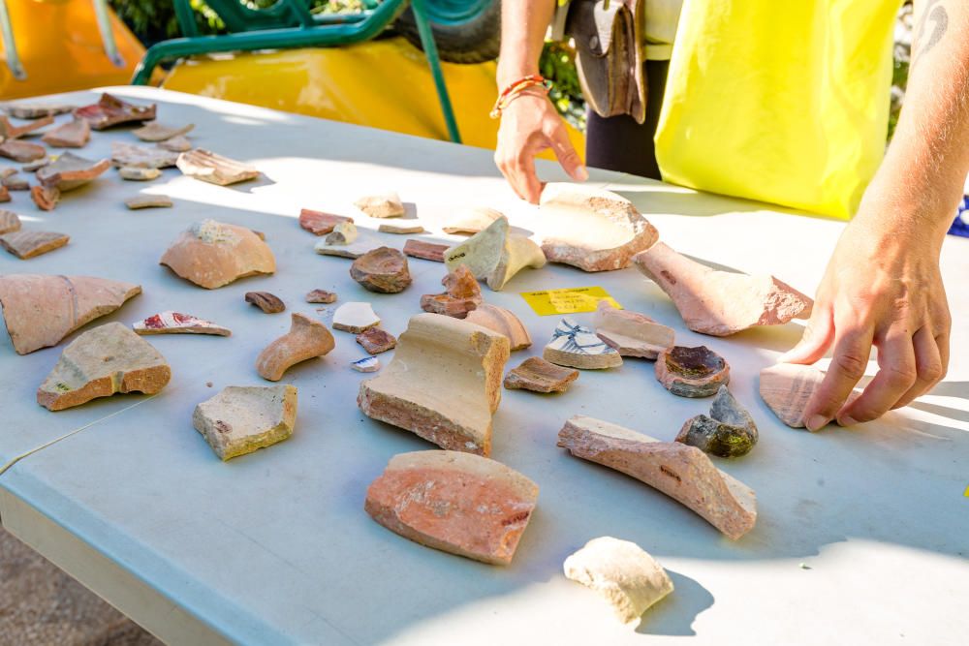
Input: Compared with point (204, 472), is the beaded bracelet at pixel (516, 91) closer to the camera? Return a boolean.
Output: false
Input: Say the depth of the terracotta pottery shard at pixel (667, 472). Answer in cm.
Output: around 79.3 centimetres
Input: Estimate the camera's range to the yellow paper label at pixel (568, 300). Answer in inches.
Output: around 42.3 inches
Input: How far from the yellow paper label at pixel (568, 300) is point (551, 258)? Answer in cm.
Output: around 8.9 centimetres
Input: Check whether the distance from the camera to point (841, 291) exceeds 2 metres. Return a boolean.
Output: false
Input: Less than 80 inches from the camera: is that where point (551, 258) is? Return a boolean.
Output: true
